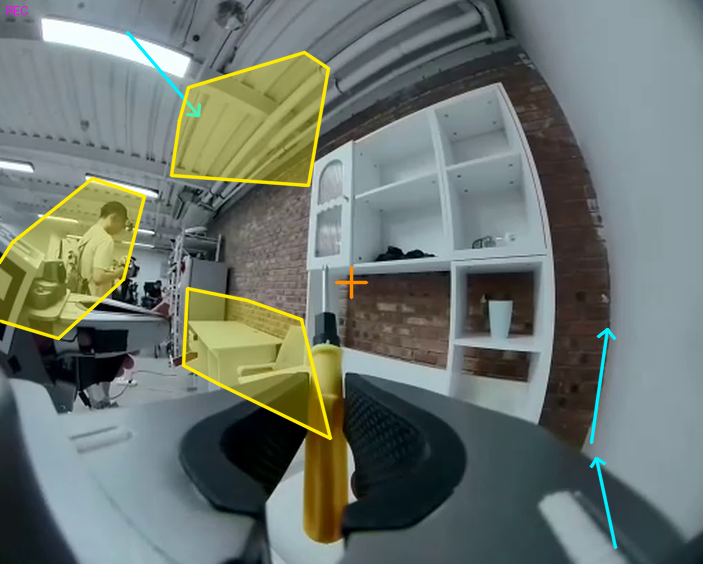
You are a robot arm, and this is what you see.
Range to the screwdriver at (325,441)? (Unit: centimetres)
around 9.2 centimetres
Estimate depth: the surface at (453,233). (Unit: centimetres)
around 67.2 centimetres
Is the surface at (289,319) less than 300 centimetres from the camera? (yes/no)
yes
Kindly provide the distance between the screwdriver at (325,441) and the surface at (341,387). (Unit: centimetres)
around 3.0 centimetres
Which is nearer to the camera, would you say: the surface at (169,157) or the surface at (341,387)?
the surface at (341,387)
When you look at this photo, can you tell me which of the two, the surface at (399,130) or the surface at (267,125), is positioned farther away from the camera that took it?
the surface at (267,125)
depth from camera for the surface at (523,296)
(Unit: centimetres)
around 75.9 centimetres
